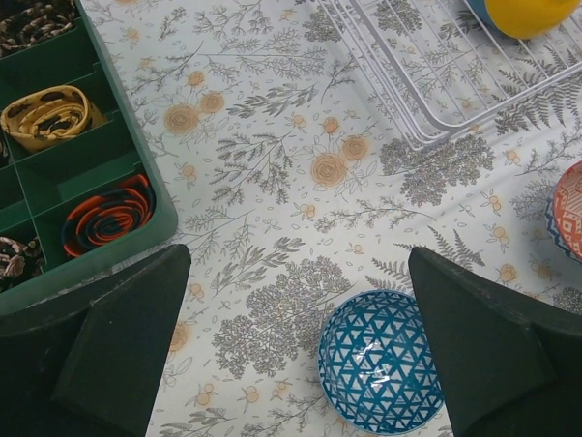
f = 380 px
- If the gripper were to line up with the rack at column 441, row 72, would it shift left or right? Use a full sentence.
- Relative to my fingers, the rack at column 441, row 72 is on my right.
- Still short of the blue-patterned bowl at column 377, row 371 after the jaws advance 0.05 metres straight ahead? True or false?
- False
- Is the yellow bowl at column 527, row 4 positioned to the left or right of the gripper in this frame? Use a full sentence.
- In this image, the yellow bowl at column 527, row 4 sits on the gripper's right.
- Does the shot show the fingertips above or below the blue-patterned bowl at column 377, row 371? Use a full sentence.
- In the shot, the fingertips are above the blue-patterned bowl at column 377, row 371.
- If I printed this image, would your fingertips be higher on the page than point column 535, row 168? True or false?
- False.
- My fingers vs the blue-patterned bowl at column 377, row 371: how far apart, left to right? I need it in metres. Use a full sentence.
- Centering the tool tip on the blue-patterned bowl at column 377, row 371 calls for a sideways translation of 0.074 metres right.
